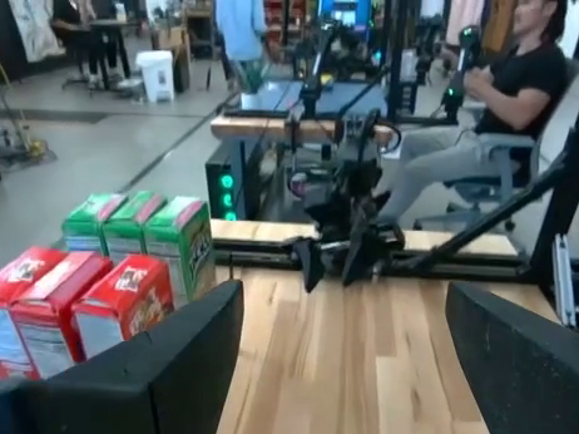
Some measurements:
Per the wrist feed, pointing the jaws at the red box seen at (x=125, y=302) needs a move down.
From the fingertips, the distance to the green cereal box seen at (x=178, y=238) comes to 32cm.
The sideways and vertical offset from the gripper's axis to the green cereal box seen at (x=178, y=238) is 14cm to the left and 9cm down.
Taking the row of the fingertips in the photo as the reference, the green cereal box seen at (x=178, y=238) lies above it.
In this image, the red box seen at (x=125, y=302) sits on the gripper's left.
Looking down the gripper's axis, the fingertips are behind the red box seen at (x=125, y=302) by 17cm.
